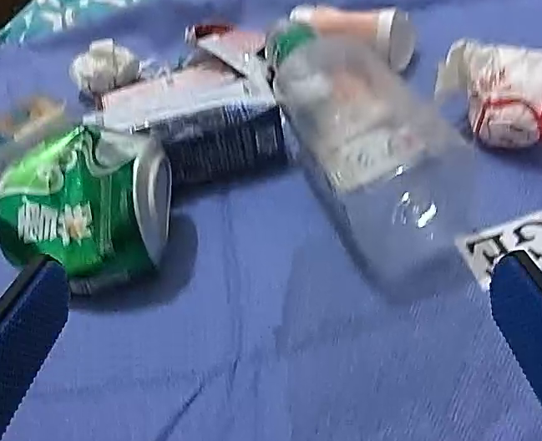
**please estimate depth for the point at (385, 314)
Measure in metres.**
0.221 m from the camera.

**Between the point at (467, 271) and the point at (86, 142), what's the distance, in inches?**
About 8.0 in apart.

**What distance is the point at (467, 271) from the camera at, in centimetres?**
It's roughly 22.6 cm from the lens.

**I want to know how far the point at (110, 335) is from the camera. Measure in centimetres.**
23.8 cm from the camera.

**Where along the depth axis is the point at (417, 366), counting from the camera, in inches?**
7.8 in, roughly.

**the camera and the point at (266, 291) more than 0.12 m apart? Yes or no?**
Yes.

